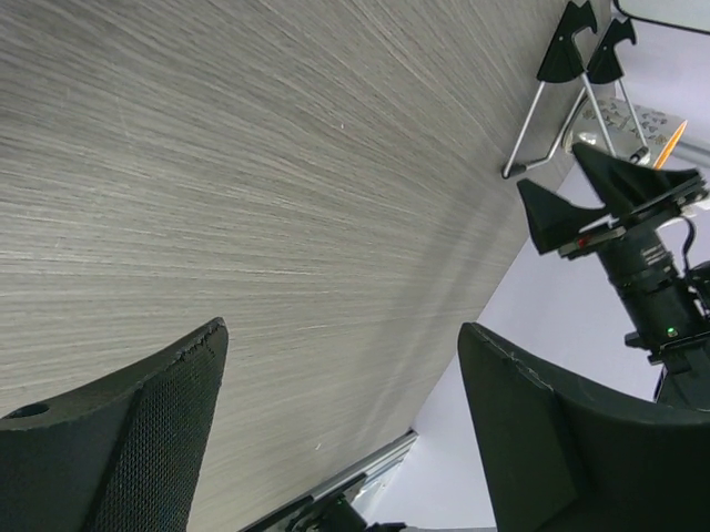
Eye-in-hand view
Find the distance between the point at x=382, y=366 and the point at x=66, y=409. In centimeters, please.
49.6 cm
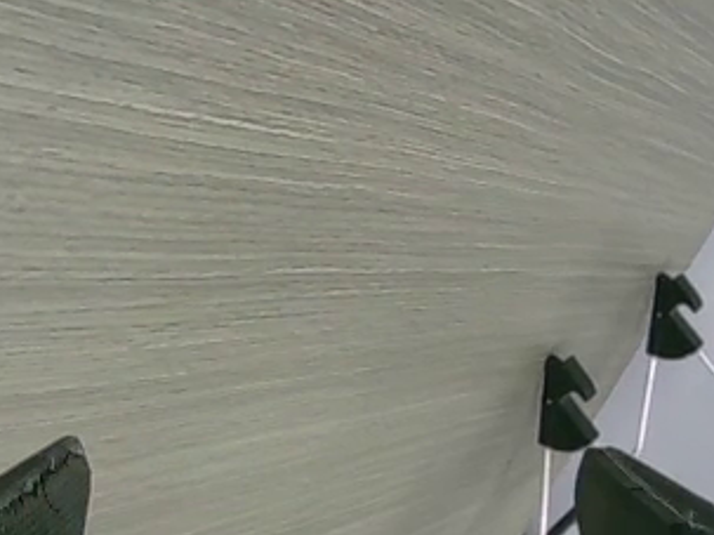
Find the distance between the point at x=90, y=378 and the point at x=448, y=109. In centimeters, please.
17.2 cm
